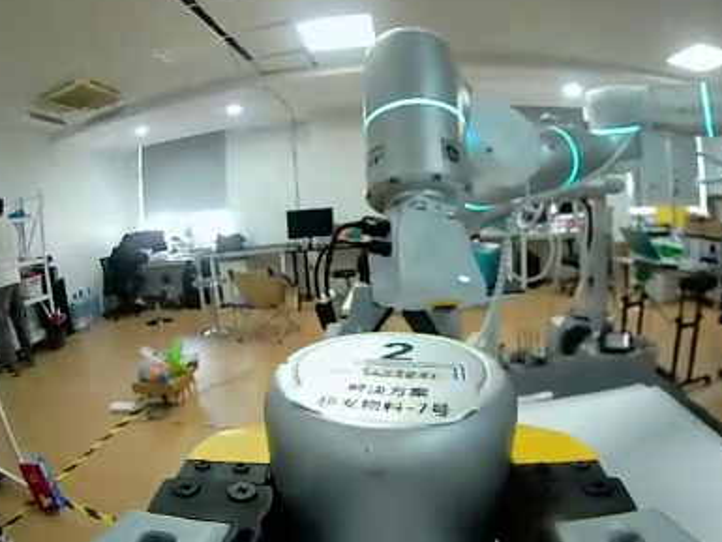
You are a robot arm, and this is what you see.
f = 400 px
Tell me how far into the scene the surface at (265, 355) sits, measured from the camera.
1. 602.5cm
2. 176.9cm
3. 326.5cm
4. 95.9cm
3. 326.5cm
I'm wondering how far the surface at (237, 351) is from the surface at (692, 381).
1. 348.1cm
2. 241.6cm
1. 348.1cm
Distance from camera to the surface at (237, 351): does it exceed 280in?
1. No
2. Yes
1. No
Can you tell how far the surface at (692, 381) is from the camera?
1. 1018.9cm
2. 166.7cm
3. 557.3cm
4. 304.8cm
2. 166.7cm
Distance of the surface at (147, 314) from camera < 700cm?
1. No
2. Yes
2. Yes
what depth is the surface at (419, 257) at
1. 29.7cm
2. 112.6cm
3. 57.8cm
1. 29.7cm
